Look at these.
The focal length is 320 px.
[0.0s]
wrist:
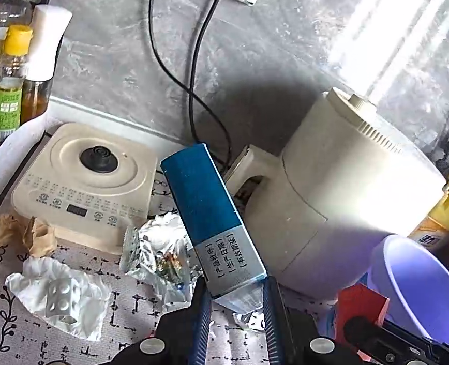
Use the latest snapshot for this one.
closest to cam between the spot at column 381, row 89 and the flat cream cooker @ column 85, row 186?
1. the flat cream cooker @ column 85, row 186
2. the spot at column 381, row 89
1
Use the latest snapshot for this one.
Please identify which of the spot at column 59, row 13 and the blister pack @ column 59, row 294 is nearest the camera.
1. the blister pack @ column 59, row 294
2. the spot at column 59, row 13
1
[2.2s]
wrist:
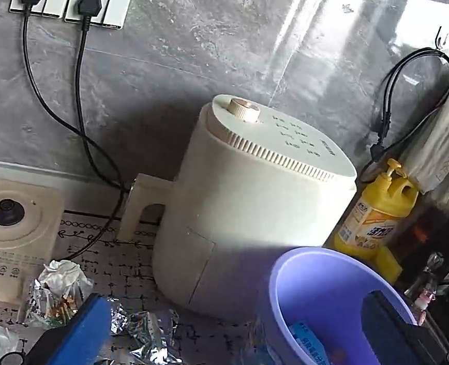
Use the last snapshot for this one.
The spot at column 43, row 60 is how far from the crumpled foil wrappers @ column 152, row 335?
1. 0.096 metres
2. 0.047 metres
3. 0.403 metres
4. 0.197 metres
3
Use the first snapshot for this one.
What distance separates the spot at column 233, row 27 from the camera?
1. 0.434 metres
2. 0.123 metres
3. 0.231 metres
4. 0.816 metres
1
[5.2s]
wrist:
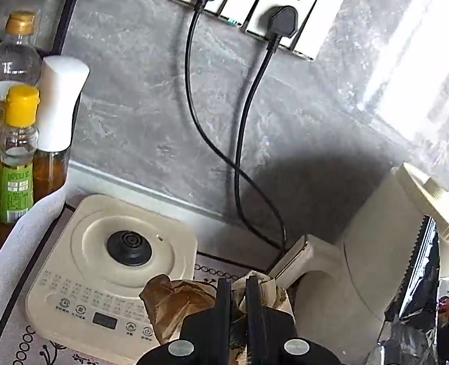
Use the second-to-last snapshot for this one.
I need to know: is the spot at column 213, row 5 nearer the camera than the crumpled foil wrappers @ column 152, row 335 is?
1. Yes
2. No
2
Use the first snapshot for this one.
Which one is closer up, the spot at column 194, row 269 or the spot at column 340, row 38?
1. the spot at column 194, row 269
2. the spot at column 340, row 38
1
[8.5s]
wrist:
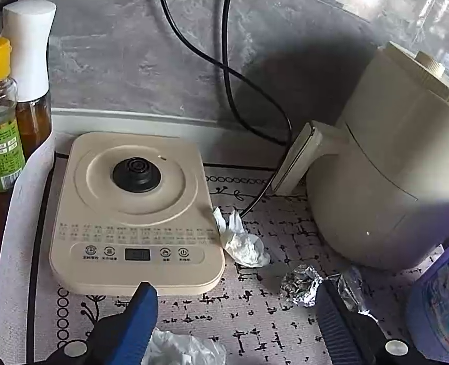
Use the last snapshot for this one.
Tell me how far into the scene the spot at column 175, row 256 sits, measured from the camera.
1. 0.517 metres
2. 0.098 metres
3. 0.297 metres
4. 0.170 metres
3
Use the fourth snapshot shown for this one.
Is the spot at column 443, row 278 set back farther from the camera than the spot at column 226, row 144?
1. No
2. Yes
1
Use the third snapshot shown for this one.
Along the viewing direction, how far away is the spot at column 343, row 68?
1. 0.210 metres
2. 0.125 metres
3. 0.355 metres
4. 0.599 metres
3
